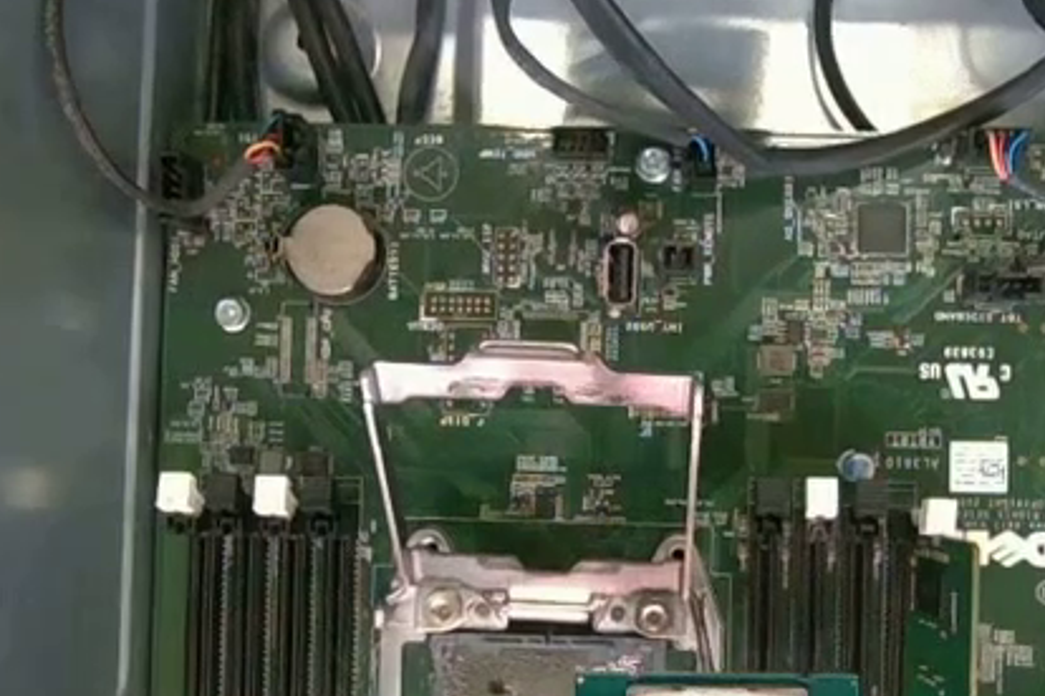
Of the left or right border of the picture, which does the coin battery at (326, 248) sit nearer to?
left
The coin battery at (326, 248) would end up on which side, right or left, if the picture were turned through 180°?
right
